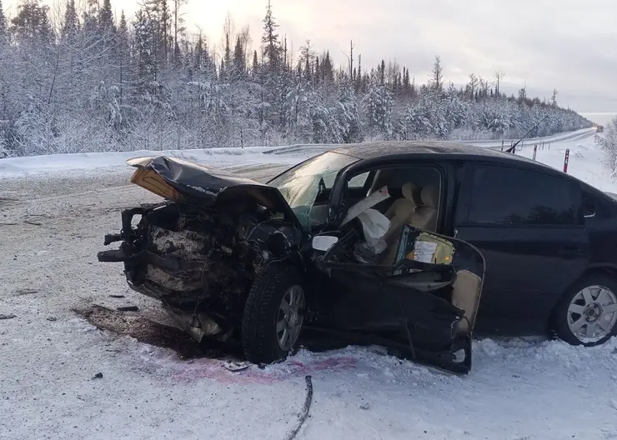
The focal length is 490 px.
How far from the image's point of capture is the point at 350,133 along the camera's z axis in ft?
148

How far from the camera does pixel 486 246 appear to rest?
4.16m

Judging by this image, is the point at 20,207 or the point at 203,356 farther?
the point at 20,207

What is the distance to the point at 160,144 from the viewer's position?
22.6 m

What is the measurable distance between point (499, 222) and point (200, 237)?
8.32 feet

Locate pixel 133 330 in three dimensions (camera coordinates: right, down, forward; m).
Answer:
(-1.48, 0.94, 4.18)

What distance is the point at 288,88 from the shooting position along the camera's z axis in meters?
41.8

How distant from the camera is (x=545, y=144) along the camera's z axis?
50.4 metres

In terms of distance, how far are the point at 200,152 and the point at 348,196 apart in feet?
53.1

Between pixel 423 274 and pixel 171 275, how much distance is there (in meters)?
1.93

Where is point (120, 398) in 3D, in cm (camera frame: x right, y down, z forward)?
(-119, 113, 311)

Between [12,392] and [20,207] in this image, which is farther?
[20,207]

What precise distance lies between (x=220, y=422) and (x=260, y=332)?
2.41 ft

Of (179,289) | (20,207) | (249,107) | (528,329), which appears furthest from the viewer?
(249,107)

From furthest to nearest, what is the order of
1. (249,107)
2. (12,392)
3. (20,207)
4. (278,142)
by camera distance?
(249,107), (278,142), (20,207), (12,392)

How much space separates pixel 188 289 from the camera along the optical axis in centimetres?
375

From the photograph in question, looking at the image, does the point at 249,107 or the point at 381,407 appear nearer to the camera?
the point at 381,407

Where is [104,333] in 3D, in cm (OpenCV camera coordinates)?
(-168, 94, 406)

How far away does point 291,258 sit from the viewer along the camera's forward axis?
374 centimetres

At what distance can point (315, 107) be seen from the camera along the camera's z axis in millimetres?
41125

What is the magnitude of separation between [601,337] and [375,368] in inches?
91.3

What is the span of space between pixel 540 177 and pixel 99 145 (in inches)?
720

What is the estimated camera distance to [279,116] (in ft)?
139
